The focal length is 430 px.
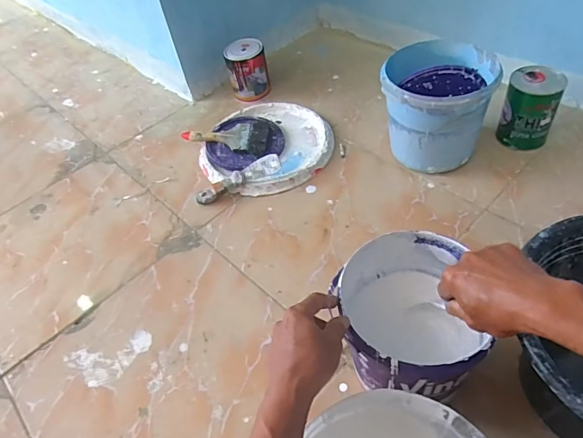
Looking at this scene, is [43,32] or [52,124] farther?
[43,32]

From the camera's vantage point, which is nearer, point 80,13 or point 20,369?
point 20,369

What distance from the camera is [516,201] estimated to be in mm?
808

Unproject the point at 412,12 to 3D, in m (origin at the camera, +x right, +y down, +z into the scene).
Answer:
(0.318, -0.546, 1.123)

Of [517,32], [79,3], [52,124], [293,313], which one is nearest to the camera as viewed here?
[293,313]

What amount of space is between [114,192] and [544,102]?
3.011 feet

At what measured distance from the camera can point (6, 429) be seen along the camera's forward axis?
65.5cm

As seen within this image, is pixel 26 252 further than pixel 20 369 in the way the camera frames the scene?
Yes

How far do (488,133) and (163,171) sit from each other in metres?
0.740

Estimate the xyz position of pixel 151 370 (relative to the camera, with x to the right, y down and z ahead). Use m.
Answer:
(-0.223, 0.242, 0.688)

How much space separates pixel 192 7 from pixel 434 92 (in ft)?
2.122

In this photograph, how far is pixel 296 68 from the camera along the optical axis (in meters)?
1.269

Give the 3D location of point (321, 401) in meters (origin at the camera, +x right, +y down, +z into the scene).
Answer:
(0.043, 0.261, 0.615)

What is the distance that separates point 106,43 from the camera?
4.752 ft

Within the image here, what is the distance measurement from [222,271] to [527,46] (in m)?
0.872

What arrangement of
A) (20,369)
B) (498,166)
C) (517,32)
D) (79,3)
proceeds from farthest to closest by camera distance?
(79,3) → (517,32) → (498,166) → (20,369)

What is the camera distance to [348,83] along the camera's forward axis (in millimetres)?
1145

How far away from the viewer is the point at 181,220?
2.938 feet

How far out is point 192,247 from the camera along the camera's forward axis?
0.845 metres

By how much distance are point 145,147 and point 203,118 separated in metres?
0.166

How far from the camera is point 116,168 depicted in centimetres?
103.3

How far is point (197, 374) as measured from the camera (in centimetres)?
67.7

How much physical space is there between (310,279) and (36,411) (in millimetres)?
477
